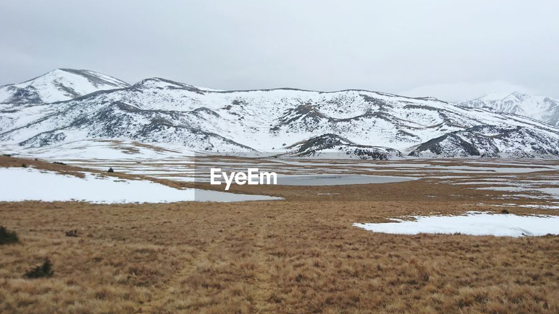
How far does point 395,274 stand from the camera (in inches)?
432

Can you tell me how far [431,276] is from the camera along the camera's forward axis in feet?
34.5

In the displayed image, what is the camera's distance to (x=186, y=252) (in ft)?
47.9

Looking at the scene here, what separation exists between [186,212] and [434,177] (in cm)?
6602

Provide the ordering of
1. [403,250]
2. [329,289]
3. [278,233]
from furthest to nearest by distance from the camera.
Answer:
1. [278,233]
2. [403,250]
3. [329,289]

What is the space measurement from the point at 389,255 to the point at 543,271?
5.65 meters

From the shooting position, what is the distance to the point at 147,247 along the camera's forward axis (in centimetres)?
1443

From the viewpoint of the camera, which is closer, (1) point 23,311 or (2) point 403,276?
(1) point 23,311

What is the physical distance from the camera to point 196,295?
9.72 metres

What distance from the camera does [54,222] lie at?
21043mm

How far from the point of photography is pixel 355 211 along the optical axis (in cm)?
2883

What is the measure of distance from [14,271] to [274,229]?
12782mm

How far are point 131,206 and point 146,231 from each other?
39.1 feet

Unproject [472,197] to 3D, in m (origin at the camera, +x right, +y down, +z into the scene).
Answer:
(27.40, 5.88, 42.61)

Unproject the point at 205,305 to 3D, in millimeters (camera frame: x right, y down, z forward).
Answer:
(-2010, 4197, 9019)

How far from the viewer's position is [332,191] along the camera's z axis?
50.6 meters

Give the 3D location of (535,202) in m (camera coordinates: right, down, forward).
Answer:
(31.24, 5.57, 35.85)

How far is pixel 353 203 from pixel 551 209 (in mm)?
19532

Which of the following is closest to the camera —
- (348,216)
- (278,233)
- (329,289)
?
(329,289)

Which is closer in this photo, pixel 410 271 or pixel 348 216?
pixel 410 271

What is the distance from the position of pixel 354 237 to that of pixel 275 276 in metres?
7.35

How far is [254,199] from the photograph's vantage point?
40279 mm

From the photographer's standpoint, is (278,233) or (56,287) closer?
(56,287)
